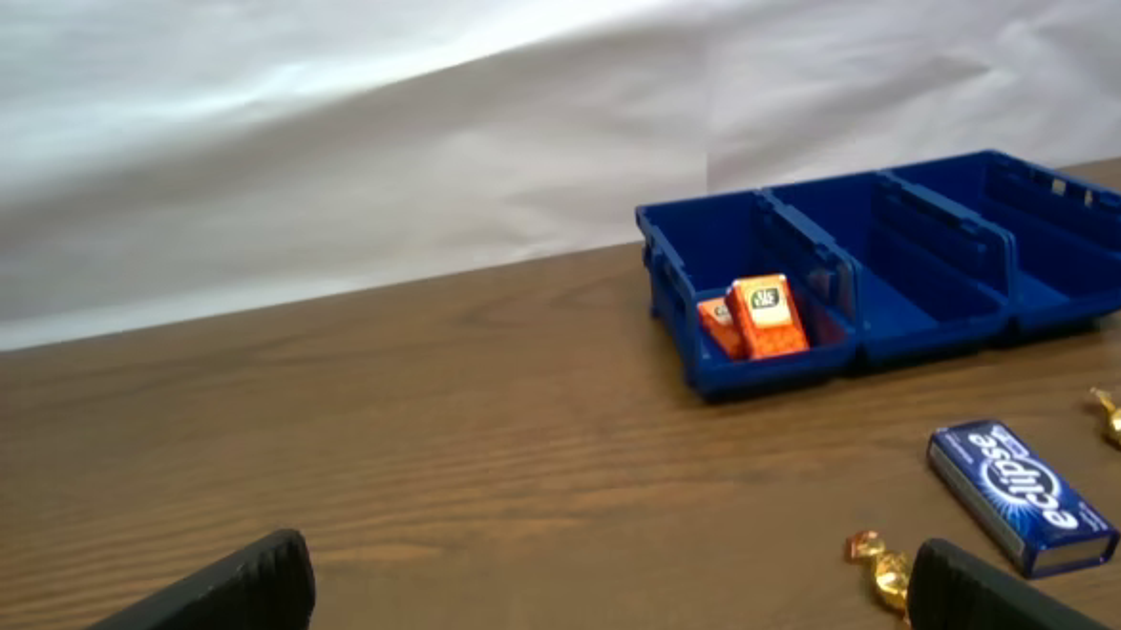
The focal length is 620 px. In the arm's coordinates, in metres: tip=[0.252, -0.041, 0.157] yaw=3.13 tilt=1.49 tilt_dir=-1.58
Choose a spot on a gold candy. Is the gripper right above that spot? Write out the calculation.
Gold candy: at (879, 569)
Going straight down, the gripper lands: below the image
Gap right in the image: about 0.100 m
Gap up in the image: about 0.121 m
Image right, in the arm's axes = (cos(yaw), sin(yaw)) = (cos(3.13), sin(3.13)) = (-1.000, 0.012)
Image up, in the arm's axes = (-sin(yaw), cos(yaw)) = (-0.012, -1.000)
Move = gap right * image right + gap up * image up = 0.100 * (-1.000, 0.012) + 0.121 * (-0.012, -1.000) = (-0.101, -0.120) m
New position = tip + move = (0.252, -0.041) + (-0.101, -0.120) = (0.151, -0.161) m
Distance to move = sqrt((-0.101)^2 + (-0.120)^2) = 0.157 m
Lined up (within 0.02 m)? 0.157 >= 0.02, so no
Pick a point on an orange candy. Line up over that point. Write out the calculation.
Orange candy: at (766, 314)
Going straight down, the gripper lands: below the image
Gap right in the image: about 0.078 m
Gap up in the image: about 0.288 m
Image right, in the arm's axes = (cos(yaw), sin(yaw)) = (cos(3.13), sin(3.13)) = (-1.000, 0.012)
Image up, in the arm's axes = (-sin(yaw), cos(yaw)) = (-0.012, -1.000)
Move = gap right * image right + gap up * image up = 0.078 * (-1.000, 0.012) + 0.288 * (-0.012, -1.000) = (-0.081, -0.287) m
New position = tip + move = (0.252, -0.041) + (-0.081, -0.287) = (0.171, -0.328) m
Distance to move = sqrt((-0.081)^2 + (-0.287)^2) = 0.298 m
Lined up to begin with (within 0.02 m)? 0.298 >= 0.02, so no
